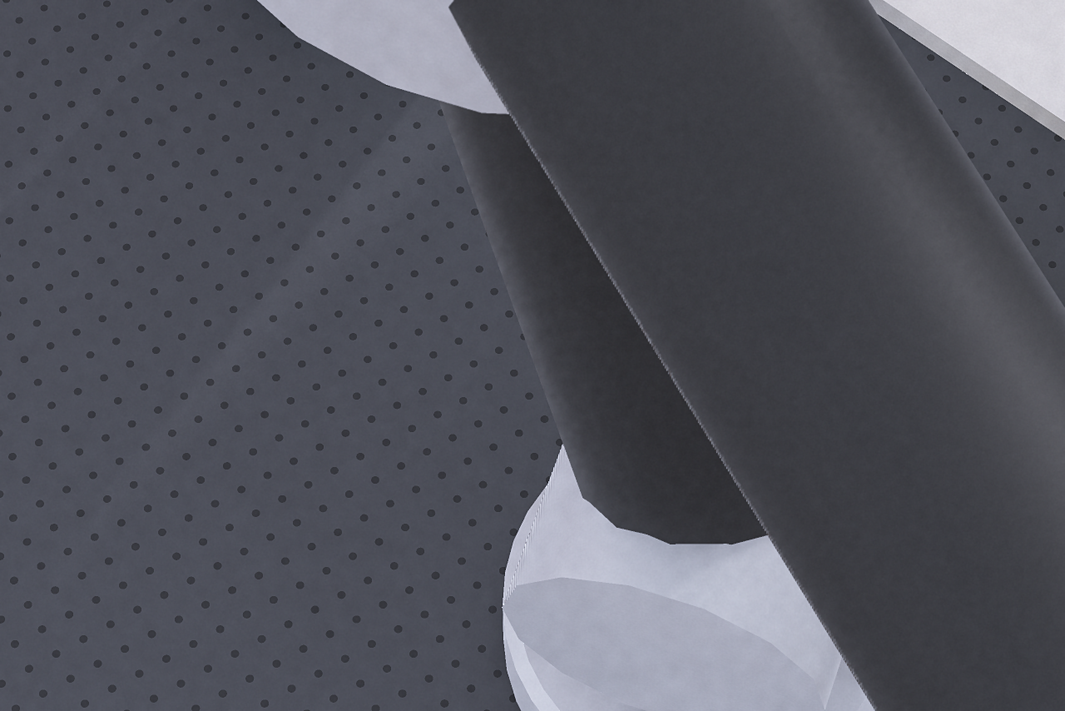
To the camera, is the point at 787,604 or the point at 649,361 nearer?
the point at 649,361

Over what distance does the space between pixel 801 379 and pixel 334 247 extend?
0.501 metres

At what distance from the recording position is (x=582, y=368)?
0.824 m

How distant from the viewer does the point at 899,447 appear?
2.023 feet

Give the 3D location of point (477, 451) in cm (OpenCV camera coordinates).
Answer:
(-1.7, 3.0, 107.8)

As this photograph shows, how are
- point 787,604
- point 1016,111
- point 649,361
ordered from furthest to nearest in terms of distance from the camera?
point 1016,111
point 787,604
point 649,361

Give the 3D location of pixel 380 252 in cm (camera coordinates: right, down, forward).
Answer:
(-4.9, -3.3, 110.8)

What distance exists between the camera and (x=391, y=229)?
1112 mm

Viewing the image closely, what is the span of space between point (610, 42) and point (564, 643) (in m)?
0.343

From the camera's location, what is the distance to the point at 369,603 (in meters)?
1.056

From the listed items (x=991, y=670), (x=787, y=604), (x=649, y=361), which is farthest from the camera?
(x=787, y=604)

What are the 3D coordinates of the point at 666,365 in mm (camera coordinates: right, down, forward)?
(25, 2, 654)

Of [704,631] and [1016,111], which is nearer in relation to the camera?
[704,631]

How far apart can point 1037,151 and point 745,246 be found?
1.694 feet

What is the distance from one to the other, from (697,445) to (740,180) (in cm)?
23.1

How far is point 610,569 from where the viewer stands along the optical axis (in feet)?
2.951

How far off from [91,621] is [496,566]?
0.125 meters

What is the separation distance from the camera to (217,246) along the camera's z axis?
1.109 m

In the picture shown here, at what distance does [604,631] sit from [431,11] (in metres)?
0.302

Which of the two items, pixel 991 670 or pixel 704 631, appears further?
pixel 704 631

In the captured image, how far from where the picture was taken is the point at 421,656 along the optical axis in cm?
104.8

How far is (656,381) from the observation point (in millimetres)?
821

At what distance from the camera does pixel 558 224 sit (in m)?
0.760
